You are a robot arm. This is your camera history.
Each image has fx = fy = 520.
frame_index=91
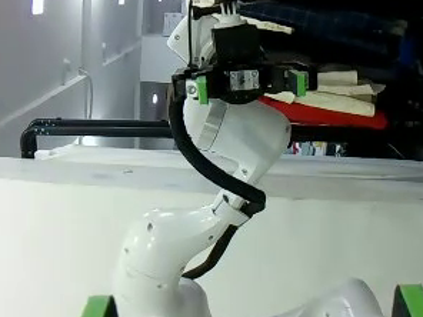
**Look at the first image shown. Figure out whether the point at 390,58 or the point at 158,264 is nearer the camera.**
The point at 158,264.

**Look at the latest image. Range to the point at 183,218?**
0.80 metres.

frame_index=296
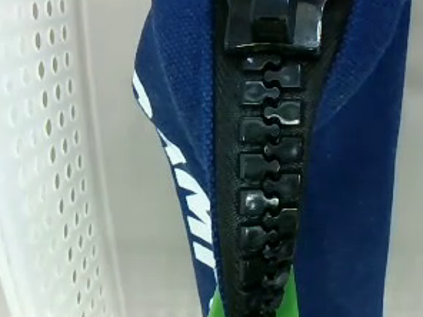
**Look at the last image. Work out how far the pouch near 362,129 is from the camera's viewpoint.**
0.12 metres.

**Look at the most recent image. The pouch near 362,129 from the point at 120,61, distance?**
0.14 metres.

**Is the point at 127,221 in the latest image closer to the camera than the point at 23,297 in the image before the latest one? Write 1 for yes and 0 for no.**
1

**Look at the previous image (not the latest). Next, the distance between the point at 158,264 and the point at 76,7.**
3.09 metres.

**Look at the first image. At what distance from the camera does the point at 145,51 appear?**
5.50 metres.

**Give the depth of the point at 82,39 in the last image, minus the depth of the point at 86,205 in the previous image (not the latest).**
-1.60 metres.

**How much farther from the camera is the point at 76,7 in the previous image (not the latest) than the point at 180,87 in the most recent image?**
3.39 metres.

